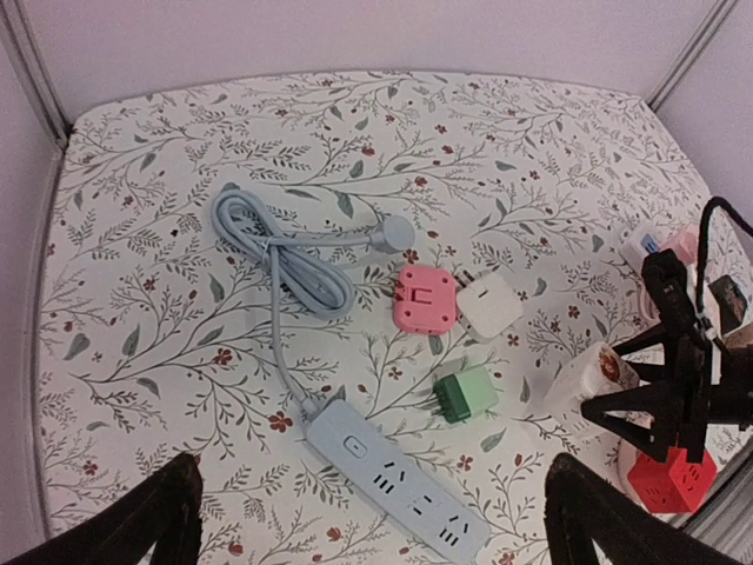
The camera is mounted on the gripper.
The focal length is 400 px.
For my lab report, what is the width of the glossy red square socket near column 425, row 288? About 2.3in, judging by the image.
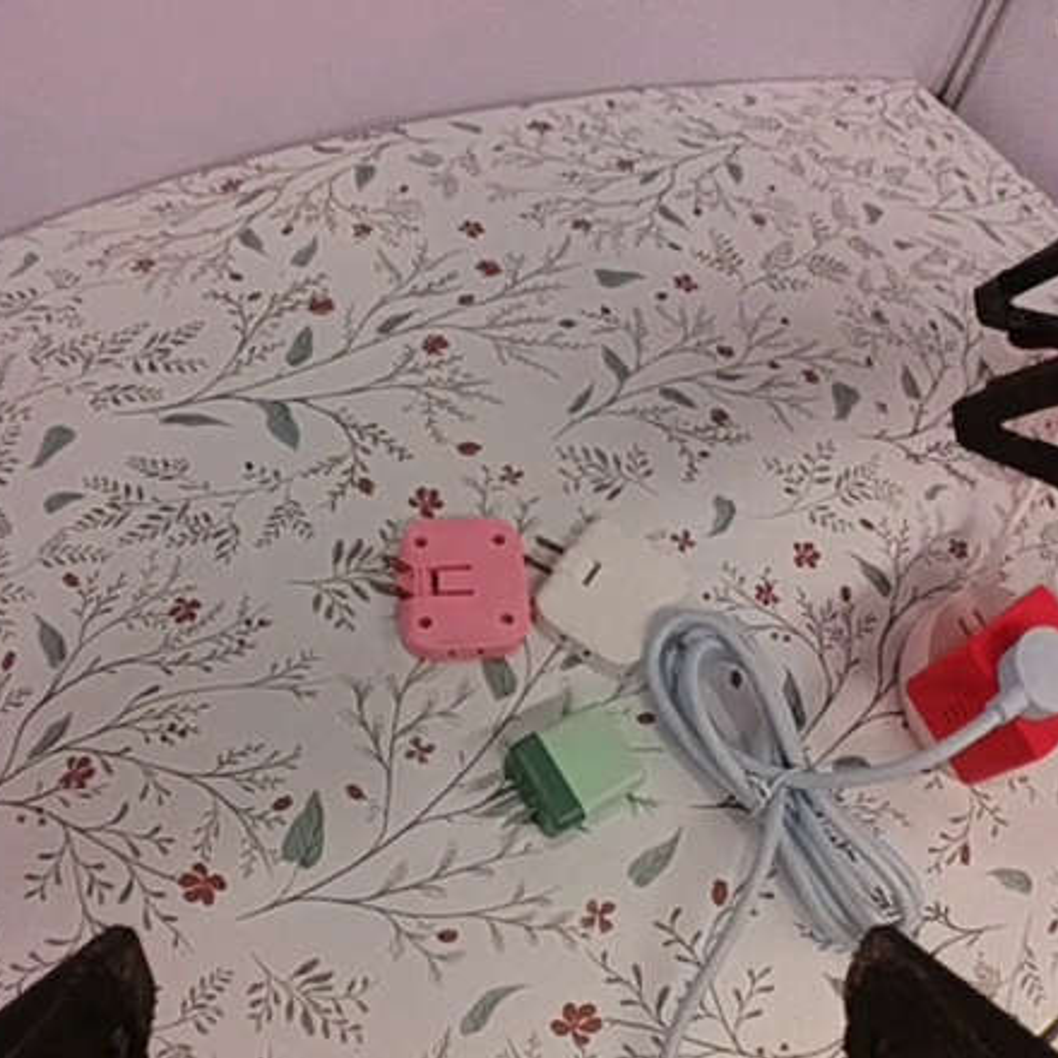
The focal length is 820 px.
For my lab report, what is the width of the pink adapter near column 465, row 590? About 2.2in, judging by the image.
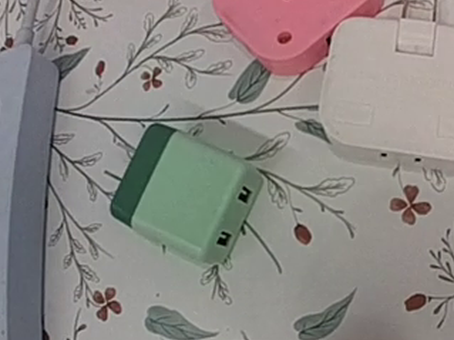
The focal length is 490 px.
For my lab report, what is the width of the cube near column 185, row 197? About 1.9in, judging by the image.
